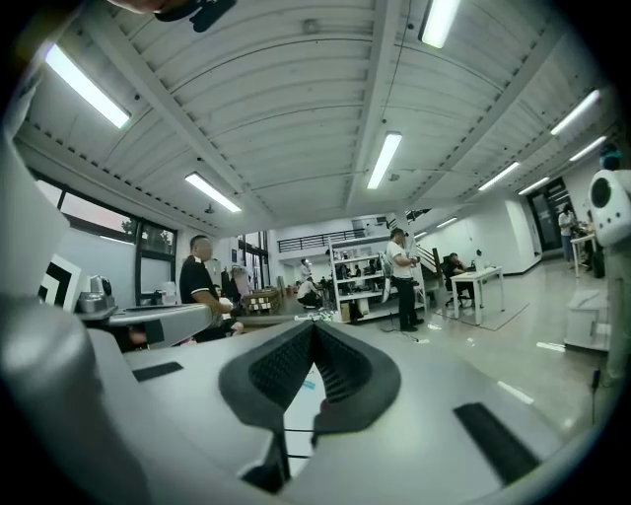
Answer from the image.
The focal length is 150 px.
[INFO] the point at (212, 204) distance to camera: 2.71 meters
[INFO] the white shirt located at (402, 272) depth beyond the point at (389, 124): 0.72 meters
